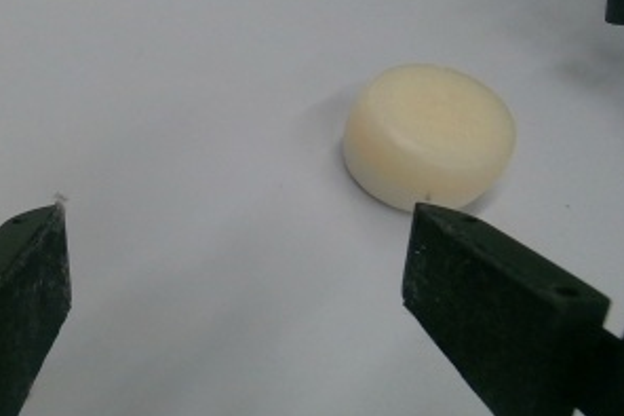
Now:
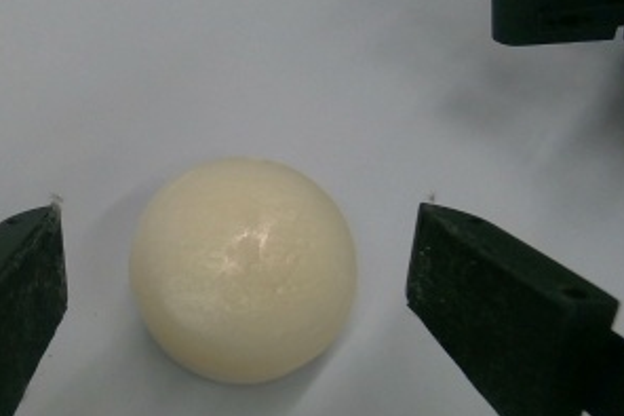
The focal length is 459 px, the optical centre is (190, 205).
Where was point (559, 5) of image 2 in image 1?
moved
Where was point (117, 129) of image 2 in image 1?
[309, 59]
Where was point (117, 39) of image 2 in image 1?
[301, 2]
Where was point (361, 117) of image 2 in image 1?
[494, 71]
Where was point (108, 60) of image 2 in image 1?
[297, 15]
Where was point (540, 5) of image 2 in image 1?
moved
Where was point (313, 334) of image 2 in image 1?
[487, 165]
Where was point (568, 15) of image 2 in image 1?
moved
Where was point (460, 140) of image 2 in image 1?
[575, 94]
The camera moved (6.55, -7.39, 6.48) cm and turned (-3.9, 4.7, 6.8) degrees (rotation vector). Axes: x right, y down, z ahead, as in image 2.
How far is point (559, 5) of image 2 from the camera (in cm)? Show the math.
Same point in image 1: it moved, so can't triangulate
Estimated depth: about 16.8 cm
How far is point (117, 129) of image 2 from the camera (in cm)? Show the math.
Same point in image 1: (309, 59)
Lens distortion: small
Corrected for the turn = (309, 59) rotated by (3.9, -4.7, -6.8) degrees = (252, 15)
Parallax in x = 252 - 117 = 135 px
Pixels from centre = 252 - 190 = 62 px
Depth = (focal length * move right - pixels from centre * move ahead) / parallax = (459 * 6.55 - 62 * 6.48) / 135 = (3006.45 - 401.76) / 135 = 2604.69 / 135 = 19.3 cm
